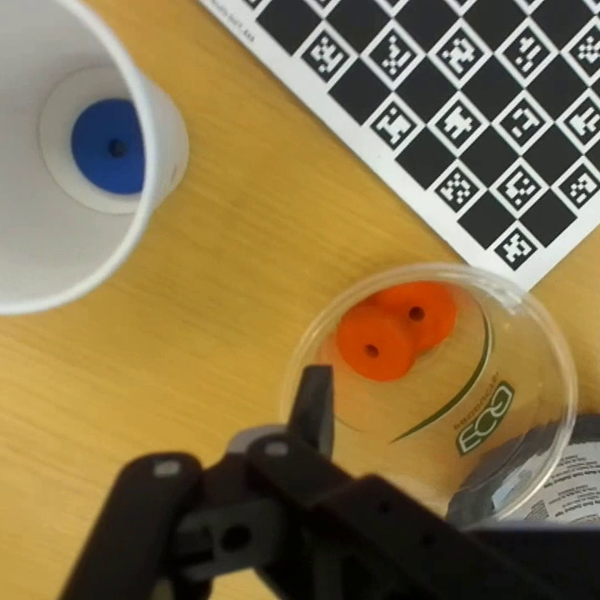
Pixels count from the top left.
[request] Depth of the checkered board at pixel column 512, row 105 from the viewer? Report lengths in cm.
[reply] 26.6 centimetres
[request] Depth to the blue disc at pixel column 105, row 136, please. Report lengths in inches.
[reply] 9.8 inches
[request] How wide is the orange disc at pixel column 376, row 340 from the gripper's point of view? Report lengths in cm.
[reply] 3.8 centimetres
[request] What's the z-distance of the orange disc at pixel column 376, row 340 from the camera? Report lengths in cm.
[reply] 27.4 centimetres
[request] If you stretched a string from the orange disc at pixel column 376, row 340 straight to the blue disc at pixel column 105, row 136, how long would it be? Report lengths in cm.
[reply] 14.1 centimetres
